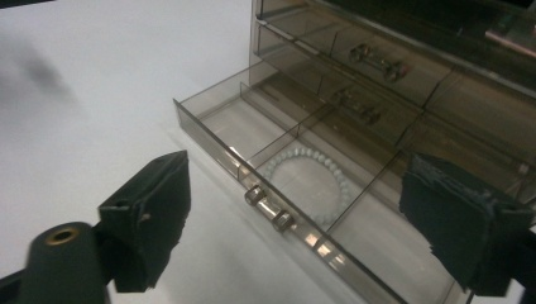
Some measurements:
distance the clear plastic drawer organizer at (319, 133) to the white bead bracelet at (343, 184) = 5.4 centimetres
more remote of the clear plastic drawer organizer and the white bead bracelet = the clear plastic drawer organizer
